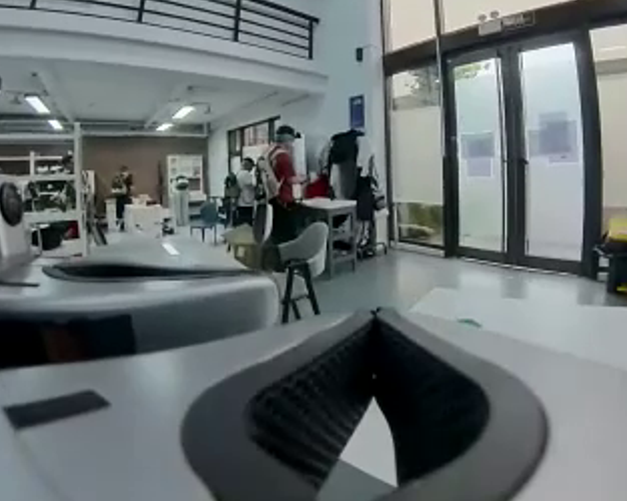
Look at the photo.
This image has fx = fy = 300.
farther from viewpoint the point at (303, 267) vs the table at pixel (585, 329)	point at (303, 267)
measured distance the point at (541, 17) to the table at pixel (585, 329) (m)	3.10
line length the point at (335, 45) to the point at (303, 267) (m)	3.68
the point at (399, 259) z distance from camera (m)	3.63
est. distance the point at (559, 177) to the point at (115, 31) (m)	4.89
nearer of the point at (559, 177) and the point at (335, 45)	point at (559, 177)
